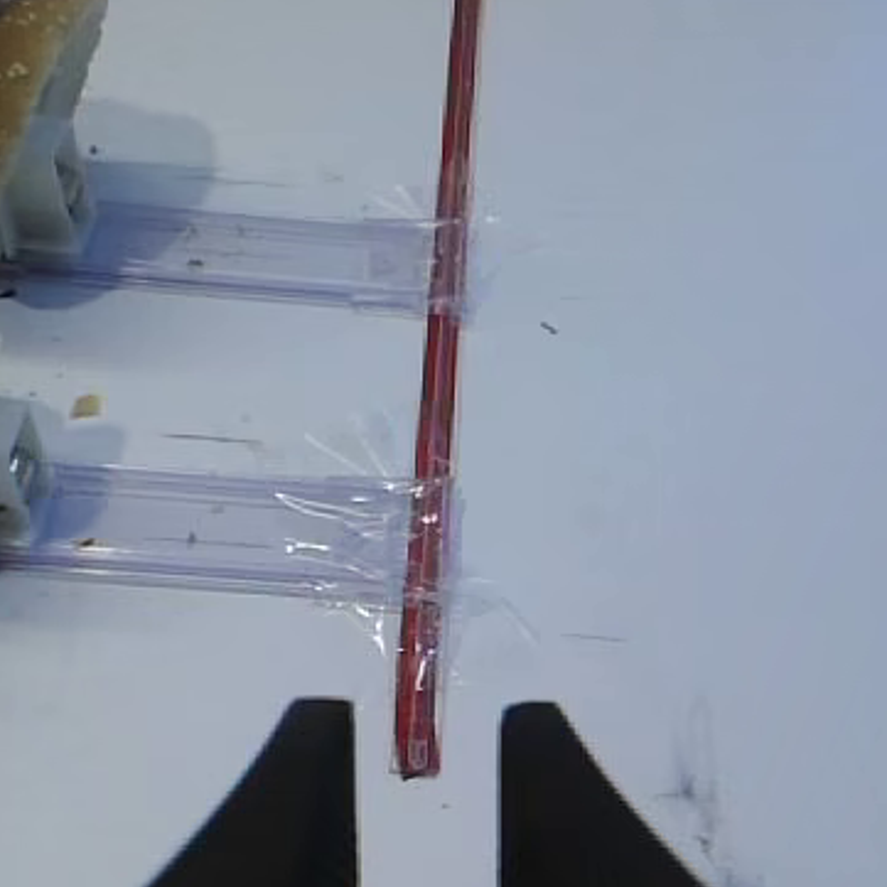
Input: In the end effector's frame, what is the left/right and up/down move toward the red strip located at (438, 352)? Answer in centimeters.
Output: 0.5cm right, 4.5cm down
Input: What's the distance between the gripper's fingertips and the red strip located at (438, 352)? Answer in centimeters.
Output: 28.2cm
